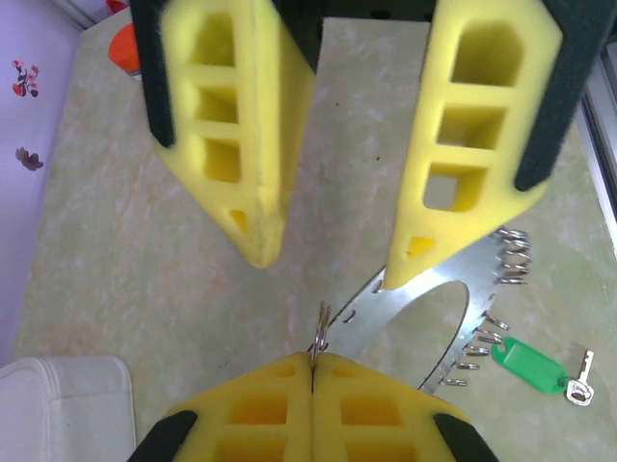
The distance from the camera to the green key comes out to 257 millimeters.
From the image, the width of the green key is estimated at 22 millimeters.
